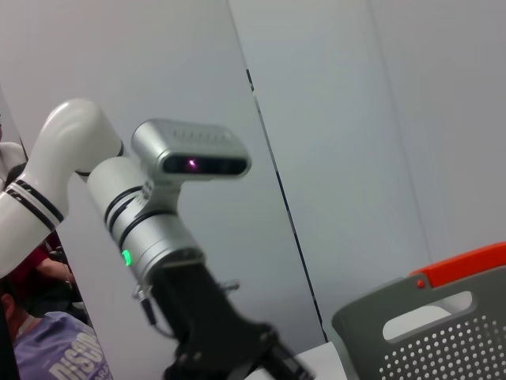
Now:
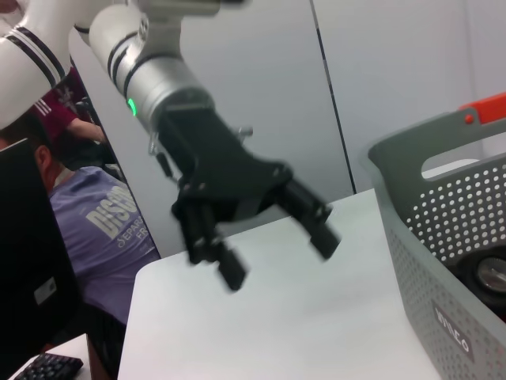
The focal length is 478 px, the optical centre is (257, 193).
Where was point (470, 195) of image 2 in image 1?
[430, 355]
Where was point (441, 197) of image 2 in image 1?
[404, 358]
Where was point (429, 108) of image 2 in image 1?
[388, 257]
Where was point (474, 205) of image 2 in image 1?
[436, 364]
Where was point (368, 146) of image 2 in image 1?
[331, 312]
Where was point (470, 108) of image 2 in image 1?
[421, 274]
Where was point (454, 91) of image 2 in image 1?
[408, 241]
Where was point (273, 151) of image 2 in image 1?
[243, 300]
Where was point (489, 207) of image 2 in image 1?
[450, 364]
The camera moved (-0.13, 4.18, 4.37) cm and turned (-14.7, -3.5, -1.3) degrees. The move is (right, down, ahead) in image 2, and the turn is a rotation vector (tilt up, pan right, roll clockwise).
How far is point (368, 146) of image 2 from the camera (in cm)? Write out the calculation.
In image 1: (331, 312)
Lens distortion: small
Corrected for the turn = (331, 312) rotated by (14.7, 3.5, 1.3) degrees = (357, 190)
Parallax in y = 190 - 146 = 44 px
Pixels from centre = 190 - 193 = -3 px
Depth = (focal length * move down - pixels from centre * move ahead) / parallax = (478 * 4.18 - (-3) * 4.37) / 44 = (1998.04 - (-13.11)) / 44 = 2011.15 / 44 = 45.7 cm
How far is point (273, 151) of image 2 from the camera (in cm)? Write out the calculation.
In image 1: (243, 300)
Lens distortion: small
Corrected for the turn = (243, 300) rotated by (14.7, 3.5, 1.3) degrees = (271, 176)
Parallax in y = 176 - 151 = 25 px
Pixels from centre = 176 - 193 = -17 px
Depth = (focal length * move down - pixels from centre * move ahead) / parallax = (478 * 4.18 - (-17) * 4.37) / 25 = (1998.04 - (-74.29)) / 25 = 2072.33 / 25 = 82.9 cm
